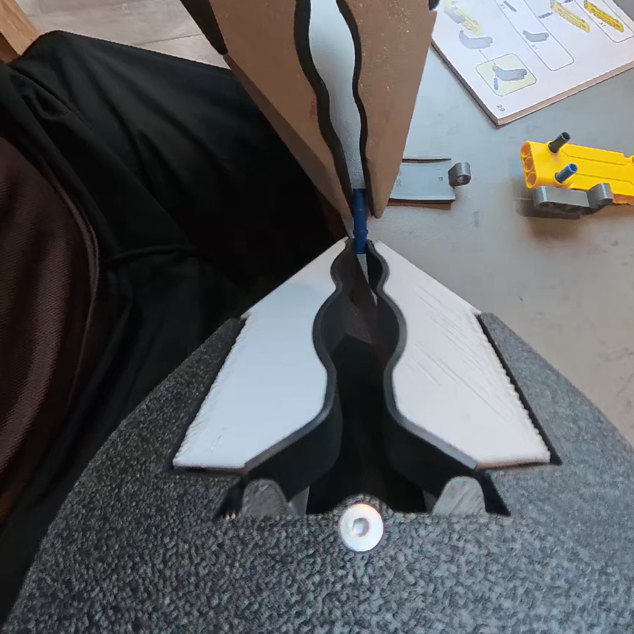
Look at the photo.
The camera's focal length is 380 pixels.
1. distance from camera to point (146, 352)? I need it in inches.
~9.8 in
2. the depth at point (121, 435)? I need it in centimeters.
~7.5 cm
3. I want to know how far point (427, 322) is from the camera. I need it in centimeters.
~9.2 cm
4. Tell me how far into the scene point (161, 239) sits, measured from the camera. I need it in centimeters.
~28.4 cm
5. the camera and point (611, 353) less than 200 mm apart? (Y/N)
Y
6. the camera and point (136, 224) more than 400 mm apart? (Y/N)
N
